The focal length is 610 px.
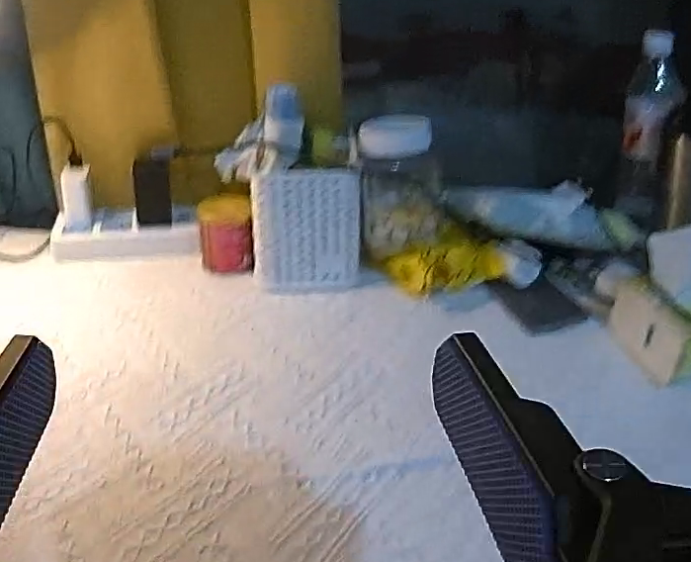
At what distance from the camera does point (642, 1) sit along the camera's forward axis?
2.744 ft

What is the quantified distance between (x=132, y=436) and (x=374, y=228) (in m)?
0.274

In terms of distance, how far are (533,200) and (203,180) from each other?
0.341 m

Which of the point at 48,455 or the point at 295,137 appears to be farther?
the point at 295,137

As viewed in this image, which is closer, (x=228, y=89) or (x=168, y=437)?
(x=168, y=437)

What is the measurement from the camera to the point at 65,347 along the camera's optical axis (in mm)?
459

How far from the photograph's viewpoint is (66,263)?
0.577 metres

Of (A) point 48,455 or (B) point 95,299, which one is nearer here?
(A) point 48,455

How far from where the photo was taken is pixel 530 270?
0.524 metres

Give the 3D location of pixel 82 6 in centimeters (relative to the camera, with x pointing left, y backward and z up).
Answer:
(24.7, -50.1, 25.8)

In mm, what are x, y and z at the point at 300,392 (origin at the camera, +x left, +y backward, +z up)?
(31, -433, -80)

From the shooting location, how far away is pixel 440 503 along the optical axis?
0.344 meters

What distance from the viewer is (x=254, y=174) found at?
19.96 inches

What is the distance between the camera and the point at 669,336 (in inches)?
15.95

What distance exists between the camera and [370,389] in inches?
17.16

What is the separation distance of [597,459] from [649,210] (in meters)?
0.556

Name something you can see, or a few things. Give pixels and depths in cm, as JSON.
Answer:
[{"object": "red can", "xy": [225, 236], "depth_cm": 56.3}, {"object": "white textured tablecloth", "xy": [253, 520], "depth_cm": 33.1}, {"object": "white basket", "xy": [308, 228], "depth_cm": 52.9}, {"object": "power strip", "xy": [123, 236], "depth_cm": 58.7}]

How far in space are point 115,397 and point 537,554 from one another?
0.390 meters
